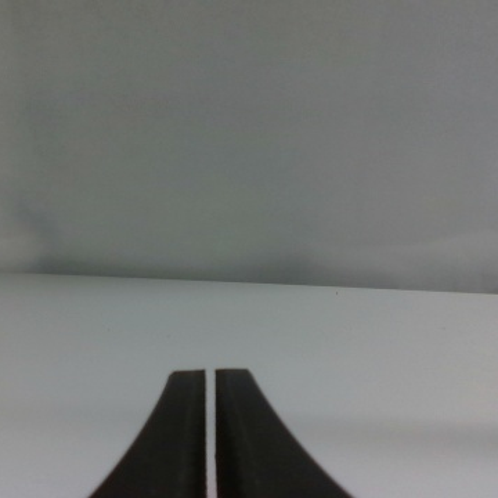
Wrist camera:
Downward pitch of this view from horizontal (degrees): 24 degrees
